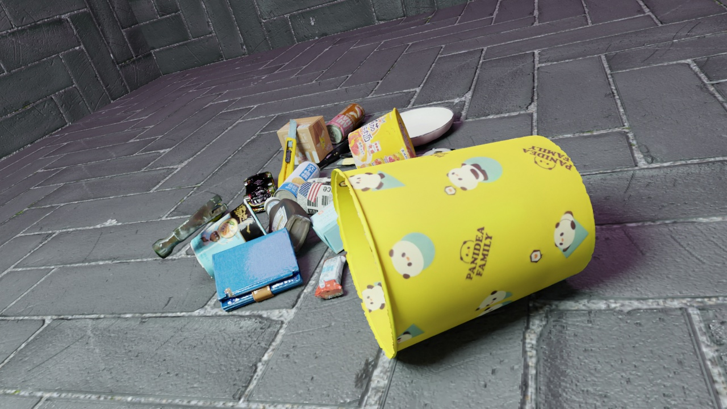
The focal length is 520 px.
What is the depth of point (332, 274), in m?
0.785
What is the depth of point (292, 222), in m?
0.940
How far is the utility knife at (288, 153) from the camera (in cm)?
118.8
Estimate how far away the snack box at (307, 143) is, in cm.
128.1
